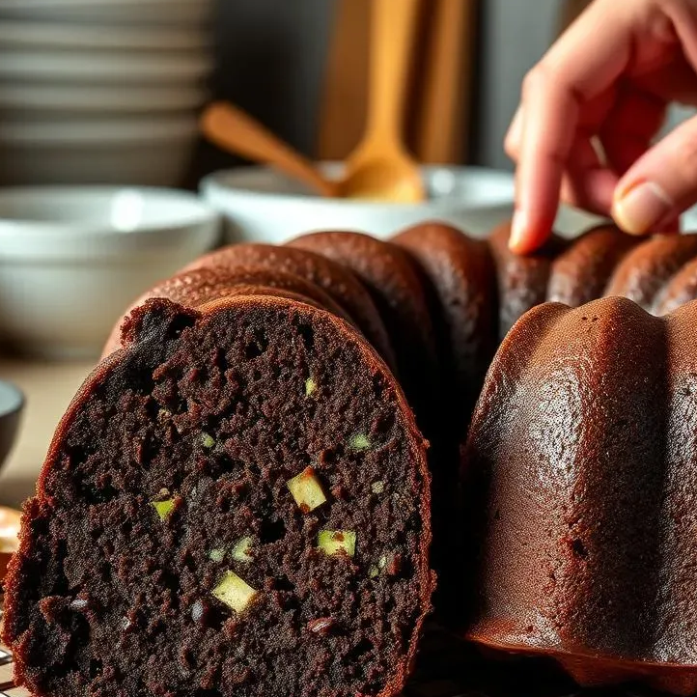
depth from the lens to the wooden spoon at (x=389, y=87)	140.4 cm.
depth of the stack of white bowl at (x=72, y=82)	138.3 cm.
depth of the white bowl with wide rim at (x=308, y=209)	126.1 cm.
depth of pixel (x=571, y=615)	83.9 cm.
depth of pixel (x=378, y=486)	84.2 cm.
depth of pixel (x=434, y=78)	146.9 cm.
